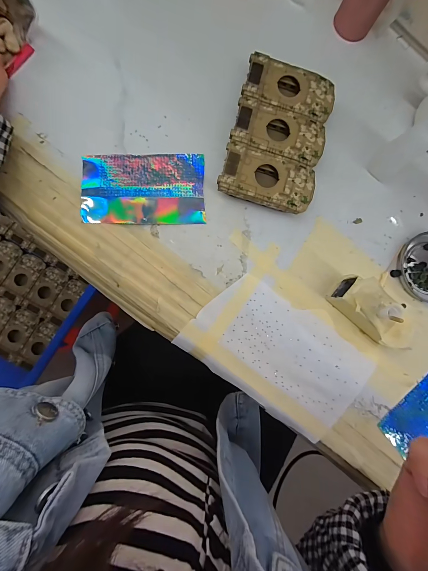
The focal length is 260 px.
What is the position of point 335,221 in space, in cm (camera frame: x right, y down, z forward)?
(13.7, -7.3, 29.2)

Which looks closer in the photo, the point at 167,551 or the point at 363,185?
the point at 167,551

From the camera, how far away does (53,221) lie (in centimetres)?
25.7

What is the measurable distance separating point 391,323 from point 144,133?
0.319m

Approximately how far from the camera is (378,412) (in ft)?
0.920

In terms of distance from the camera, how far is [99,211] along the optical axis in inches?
10.25

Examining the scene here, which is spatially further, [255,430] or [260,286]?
[255,430]

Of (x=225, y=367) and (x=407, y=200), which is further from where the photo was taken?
(x=407, y=200)

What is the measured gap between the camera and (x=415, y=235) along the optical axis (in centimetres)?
29.4

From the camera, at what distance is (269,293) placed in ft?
0.909

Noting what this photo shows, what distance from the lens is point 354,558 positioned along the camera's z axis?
206 mm

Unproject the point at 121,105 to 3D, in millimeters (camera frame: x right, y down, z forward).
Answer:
(-99, -192, 278)

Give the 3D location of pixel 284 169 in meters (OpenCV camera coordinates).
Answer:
(0.072, -0.118, 0.265)

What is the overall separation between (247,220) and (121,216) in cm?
13.1

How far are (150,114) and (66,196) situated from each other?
12.5cm

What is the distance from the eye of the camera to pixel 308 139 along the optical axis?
270 millimetres

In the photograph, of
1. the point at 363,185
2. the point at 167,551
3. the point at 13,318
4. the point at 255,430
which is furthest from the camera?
the point at 13,318

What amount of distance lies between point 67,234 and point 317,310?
27.0 centimetres

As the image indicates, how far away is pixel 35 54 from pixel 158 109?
0.137 m

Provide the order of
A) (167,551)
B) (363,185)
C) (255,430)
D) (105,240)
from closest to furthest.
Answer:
(167,551) → (105,240) → (363,185) → (255,430)

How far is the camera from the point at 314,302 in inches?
11.06

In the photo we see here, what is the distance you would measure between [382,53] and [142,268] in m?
0.385

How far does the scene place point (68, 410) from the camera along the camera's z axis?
0.204 meters
